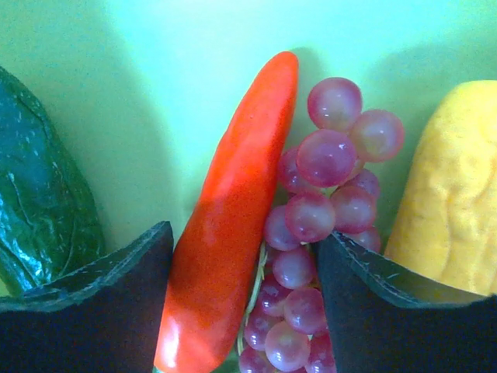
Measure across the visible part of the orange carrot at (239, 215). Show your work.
Actual span ≈ 2.5 cm
Endpoints: (197, 205), (264, 221)
Span in pixels = √((264 − 197)² + (221 − 205)²) = 69 px
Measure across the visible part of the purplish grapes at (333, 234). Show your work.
Actual span ≈ 4.4 cm
Endpoints: (267, 219), (381, 245)
Span in pixels = √((381 − 267)² + (245 − 219)²) = 117 px
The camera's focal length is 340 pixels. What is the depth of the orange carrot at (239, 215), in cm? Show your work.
Distance from the camera = focal length × actual span ÷ span in pixels = 340 × 2.5 ÷ 69 = 12.3 cm
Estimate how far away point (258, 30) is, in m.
0.13
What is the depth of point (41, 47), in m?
0.13
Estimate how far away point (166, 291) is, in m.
0.12
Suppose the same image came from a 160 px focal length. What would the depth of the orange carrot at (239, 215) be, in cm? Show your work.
Distance from the camera = focal length × actual span ÷ span in pixels = 160 × 2.5 ÷ 69 = 5.8 cm
